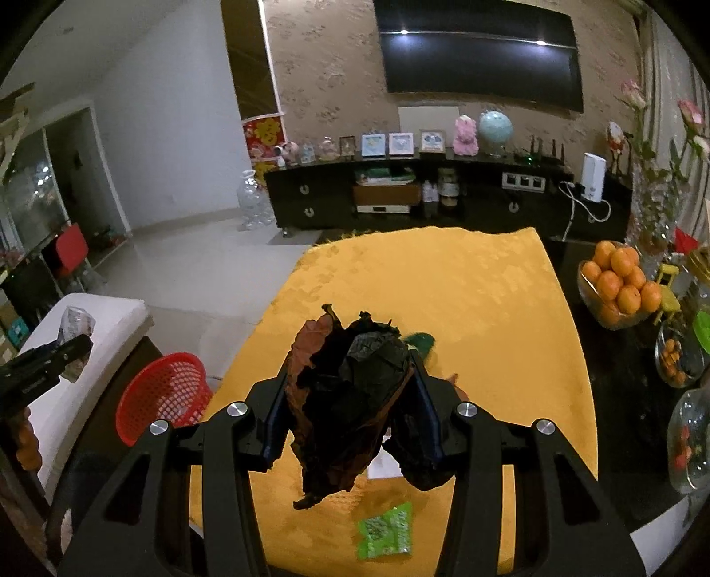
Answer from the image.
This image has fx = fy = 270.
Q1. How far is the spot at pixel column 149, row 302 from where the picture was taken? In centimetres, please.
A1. 138.5

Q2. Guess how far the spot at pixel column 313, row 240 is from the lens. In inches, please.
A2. 61.8

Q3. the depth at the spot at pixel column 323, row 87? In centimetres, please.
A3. 139.6

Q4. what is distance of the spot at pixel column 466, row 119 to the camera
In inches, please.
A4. 40.2

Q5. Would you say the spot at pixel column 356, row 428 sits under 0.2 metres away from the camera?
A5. Yes

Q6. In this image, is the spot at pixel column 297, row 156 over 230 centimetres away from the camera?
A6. No

